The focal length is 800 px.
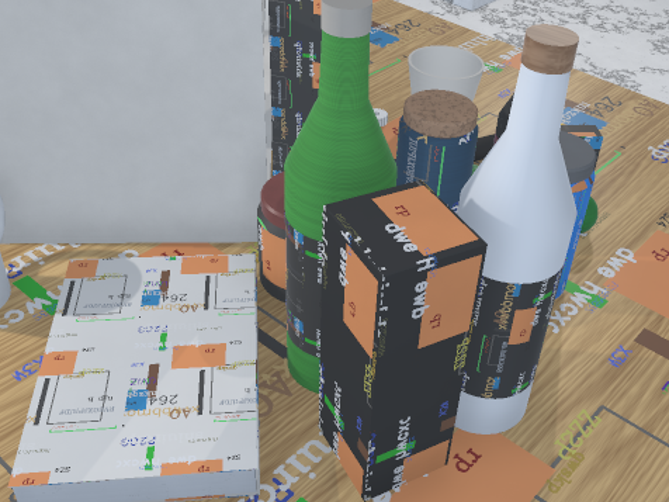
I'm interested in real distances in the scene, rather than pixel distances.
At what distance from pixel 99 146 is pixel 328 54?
0.301 m

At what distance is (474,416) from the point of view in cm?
58.7

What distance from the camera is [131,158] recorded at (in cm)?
71.2

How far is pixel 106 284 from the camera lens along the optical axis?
67.7 centimetres

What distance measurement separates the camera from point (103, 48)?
2.127ft

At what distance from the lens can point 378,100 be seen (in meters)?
1.009

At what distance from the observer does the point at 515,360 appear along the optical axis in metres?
0.549

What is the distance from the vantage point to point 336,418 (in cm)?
55.5

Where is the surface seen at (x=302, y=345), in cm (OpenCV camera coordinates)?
(-2.3, 7.1, 60.2)

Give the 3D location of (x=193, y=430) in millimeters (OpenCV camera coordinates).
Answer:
(-97, 124, 559)

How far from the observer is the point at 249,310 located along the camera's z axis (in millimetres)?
656

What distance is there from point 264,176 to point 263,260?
8.4cm

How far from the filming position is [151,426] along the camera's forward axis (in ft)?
1.842

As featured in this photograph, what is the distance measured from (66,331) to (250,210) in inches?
7.91

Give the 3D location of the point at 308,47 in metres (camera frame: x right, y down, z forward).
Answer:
(-0.023, -0.186, 0.733)

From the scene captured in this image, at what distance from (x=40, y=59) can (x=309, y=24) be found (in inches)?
8.93
